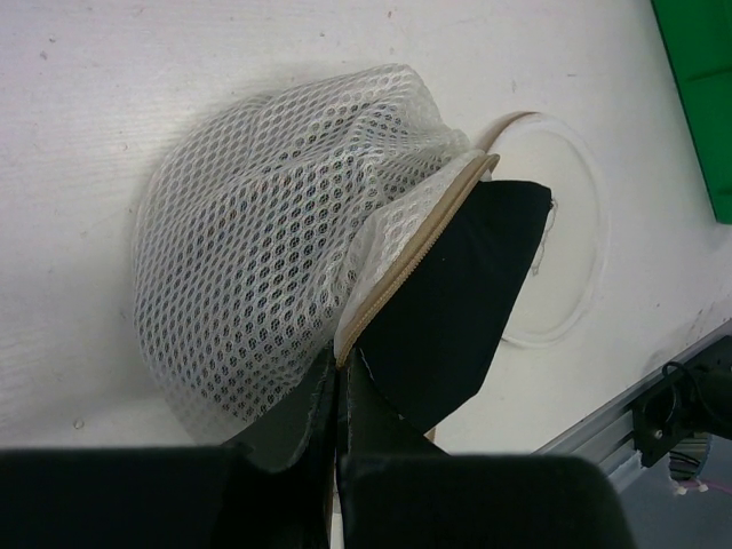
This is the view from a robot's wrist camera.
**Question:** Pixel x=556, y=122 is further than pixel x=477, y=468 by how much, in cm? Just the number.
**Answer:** 28

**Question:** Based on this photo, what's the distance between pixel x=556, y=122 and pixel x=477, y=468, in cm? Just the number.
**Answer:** 33

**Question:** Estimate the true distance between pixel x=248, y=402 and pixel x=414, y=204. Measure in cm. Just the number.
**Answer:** 9

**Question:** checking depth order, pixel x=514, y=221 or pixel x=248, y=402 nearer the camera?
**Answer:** pixel x=248, y=402

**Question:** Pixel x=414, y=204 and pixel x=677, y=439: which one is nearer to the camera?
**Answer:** pixel x=414, y=204

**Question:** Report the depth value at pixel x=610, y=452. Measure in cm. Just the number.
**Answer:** 40

